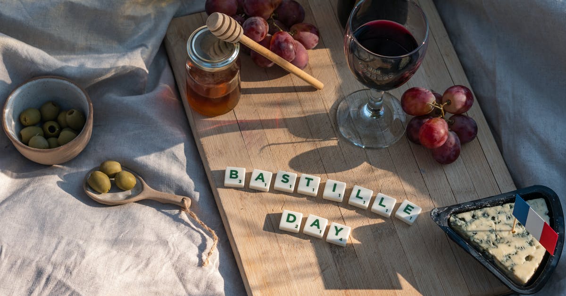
How far into the scene is the french flag toothpick, counting from the camera? (in inches)
30.2 inches
What distance is the twine string from the camera at? (in inches)
34.0 inches
distance camera the bunch of red grapes seen at (437, 121)
(in inches)
32.7 inches
Find out if the glass honey jar is farther than 60 inches from the camera
True or false?
False
Give the depth of the blue cheese wedge relative to the camera. (in inches)
31.8 inches
How much farther from the viewer is the point at (482, 21) than the wooden honey dipper seen at (237, 35)? (in inches)
5.8 inches
